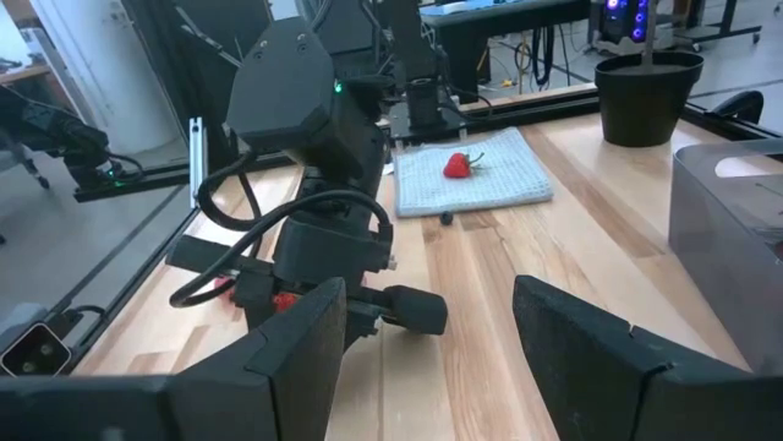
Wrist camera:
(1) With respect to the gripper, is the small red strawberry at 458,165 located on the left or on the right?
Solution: Easy: right.
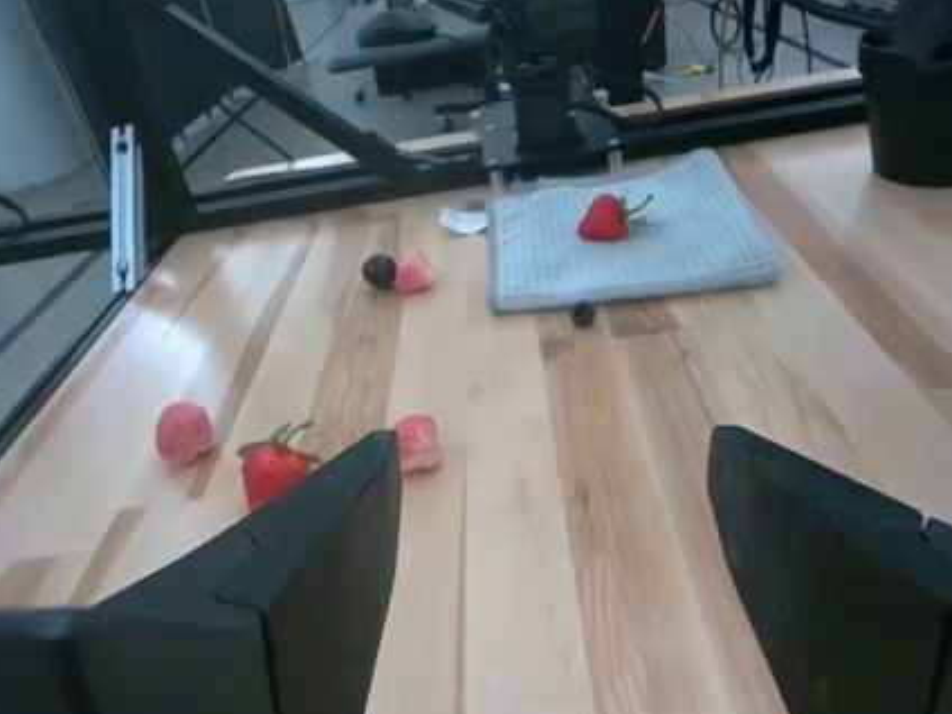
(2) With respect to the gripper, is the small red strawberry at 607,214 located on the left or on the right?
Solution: Easy: right.
